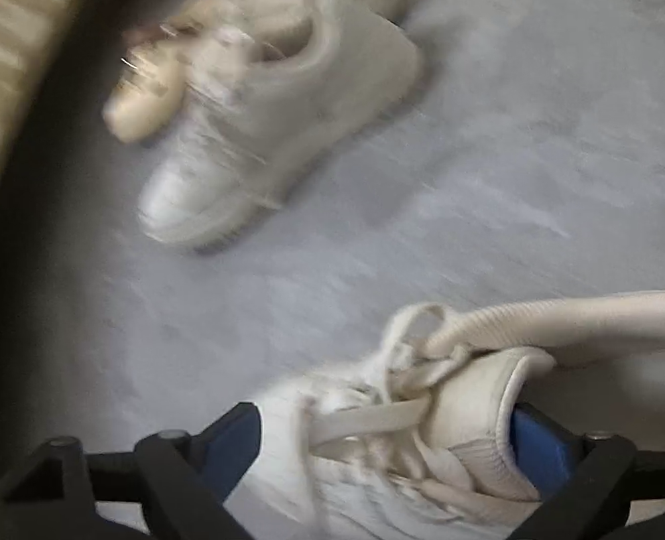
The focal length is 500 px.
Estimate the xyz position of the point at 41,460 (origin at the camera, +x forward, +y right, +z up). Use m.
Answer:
(0.079, -0.057, -0.035)

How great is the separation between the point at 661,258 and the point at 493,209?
0.11 meters

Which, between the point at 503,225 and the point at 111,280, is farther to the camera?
the point at 111,280

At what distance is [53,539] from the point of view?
0.184 ft

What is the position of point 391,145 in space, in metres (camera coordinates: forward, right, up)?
(0.363, 0.042, 0.093)

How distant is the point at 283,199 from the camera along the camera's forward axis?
0.41 m

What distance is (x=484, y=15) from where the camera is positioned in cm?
36.3

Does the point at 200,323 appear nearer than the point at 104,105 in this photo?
Yes

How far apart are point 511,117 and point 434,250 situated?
108 mm

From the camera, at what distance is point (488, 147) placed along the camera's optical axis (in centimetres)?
31.4

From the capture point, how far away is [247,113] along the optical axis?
363 mm

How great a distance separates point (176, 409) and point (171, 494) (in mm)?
341

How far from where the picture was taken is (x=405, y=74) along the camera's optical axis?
384 millimetres

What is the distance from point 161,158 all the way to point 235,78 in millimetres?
261

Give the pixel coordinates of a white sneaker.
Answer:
(440, 413)

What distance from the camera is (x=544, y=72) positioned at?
0.31 metres

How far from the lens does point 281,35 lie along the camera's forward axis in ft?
1.13

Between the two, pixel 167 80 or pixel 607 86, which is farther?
pixel 167 80
